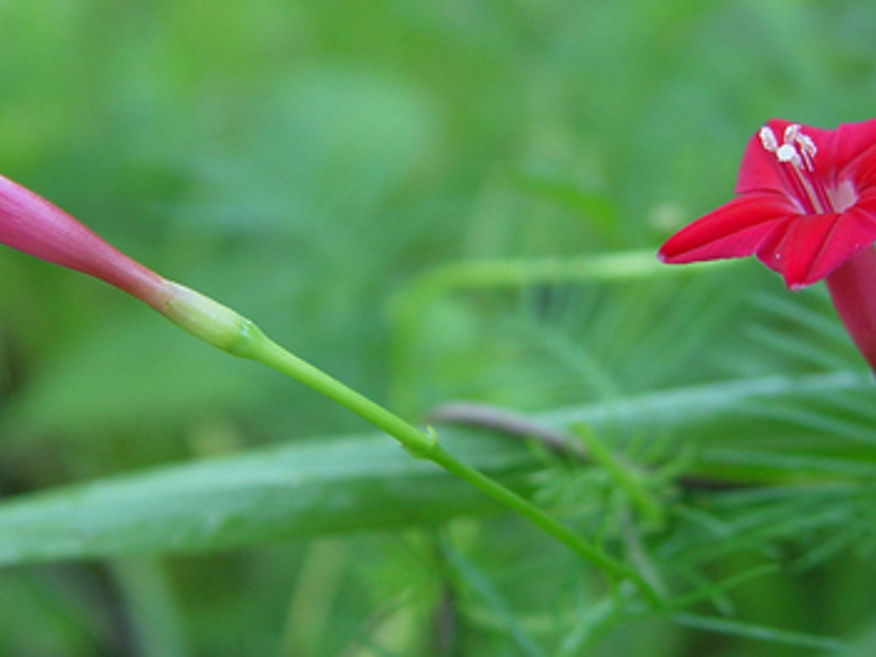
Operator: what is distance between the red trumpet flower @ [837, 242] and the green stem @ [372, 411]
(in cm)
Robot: The red trumpet flower @ [837, 242] and the green stem @ [372, 411] are 3.3 cm apart.
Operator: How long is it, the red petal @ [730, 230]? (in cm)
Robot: The real-world length of the red petal @ [730, 230] comes to approximately 1.0 cm.
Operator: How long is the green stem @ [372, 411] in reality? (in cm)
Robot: The length of the green stem @ [372, 411] is about 4.1 cm.
